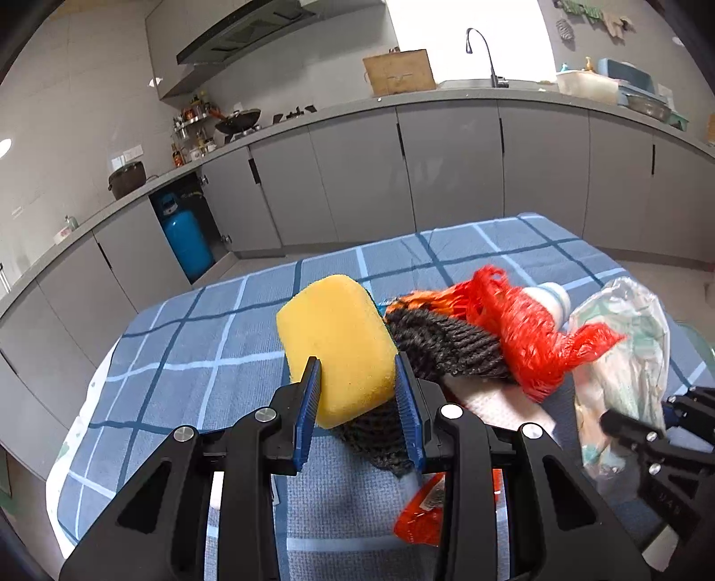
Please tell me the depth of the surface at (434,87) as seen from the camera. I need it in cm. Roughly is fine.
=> It's roughly 114 cm from the lens.
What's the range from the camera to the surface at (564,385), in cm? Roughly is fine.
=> Looks like 19 cm.
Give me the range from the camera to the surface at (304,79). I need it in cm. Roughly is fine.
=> About 140 cm.
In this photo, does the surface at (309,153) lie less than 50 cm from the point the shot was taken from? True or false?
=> False.
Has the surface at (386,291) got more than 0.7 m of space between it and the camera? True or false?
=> False.
